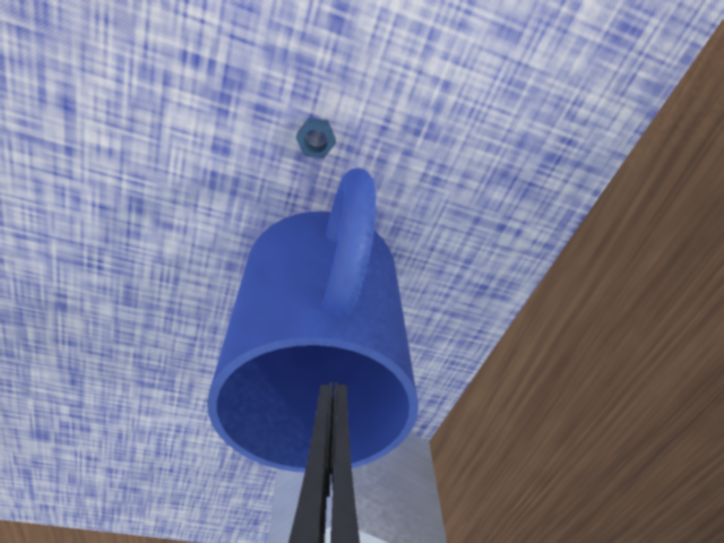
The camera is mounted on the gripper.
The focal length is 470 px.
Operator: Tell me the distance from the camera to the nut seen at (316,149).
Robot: 17.8 cm
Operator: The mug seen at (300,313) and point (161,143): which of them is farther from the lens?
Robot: point (161,143)
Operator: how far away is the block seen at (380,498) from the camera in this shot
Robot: 23.2 cm
